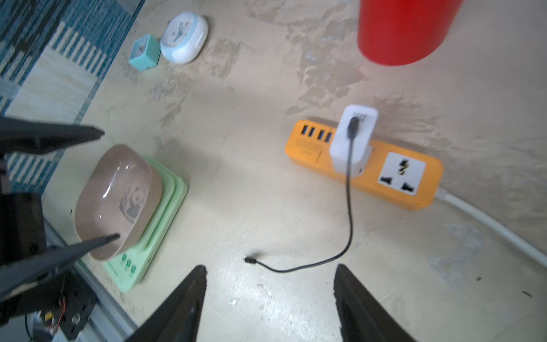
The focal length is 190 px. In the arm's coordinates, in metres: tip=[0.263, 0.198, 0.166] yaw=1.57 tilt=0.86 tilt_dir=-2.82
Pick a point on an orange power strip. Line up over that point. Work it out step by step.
Orange power strip: pixel (306, 148)
Where the gripper would land: (315, 258)
Offset right in the image ~ 0.003 m
Offset up in the image ~ 0.119 m
Image right, in the arm's axes = (cos(yaw), sin(yaw)) = (cos(1.57), sin(1.57)) = (0.001, 1.000)
Image up, in the arm's axes = (-sin(yaw), cos(yaw)) = (-1.000, 0.001)
Move = offset right * image right + offset up * image up = 0.003 * (0.001, 1.000) + 0.119 * (-1.000, 0.001) = (-0.119, 0.003) m
Goal = tip + move = (0.263, 0.198) + (-0.119, 0.003) = (0.144, 0.201) m
Distance to move = sqrt((-0.119)**2 + 0.003**2) = 0.119 m
Lined up to begin with (within 0.02 m)? 0.119 >= 0.02, so no
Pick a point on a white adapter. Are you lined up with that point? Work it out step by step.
White adapter: pixel (367, 114)
Where the gripper would land: (315, 258)
Offset right in the image ~ 0.067 m
Offset up in the image ~ 0.119 m
Image right, in the arm's axes = (cos(yaw), sin(yaw)) = (cos(1.57), sin(1.57)) = (0.001, 1.000)
Image up, in the arm's axes = (-sin(yaw), cos(yaw)) = (-1.000, 0.001)
Move = offset right * image right + offset up * image up = 0.067 * (0.001, 1.000) + 0.119 * (-1.000, 0.001) = (-0.119, 0.067) m
Goal = tip + move = (0.263, 0.198) + (-0.119, 0.067) = (0.144, 0.265) m
Distance to move = sqrt((-0.119)**2 + 0.067**2) = 0.137 m
Lined up (within 0.02 m)? 0.137 >= 0.02, so no
